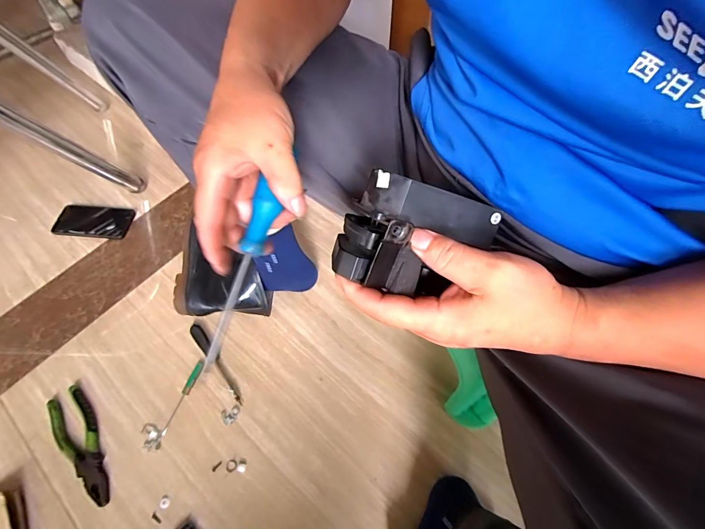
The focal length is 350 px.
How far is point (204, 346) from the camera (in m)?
0.60
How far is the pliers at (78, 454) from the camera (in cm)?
55.1
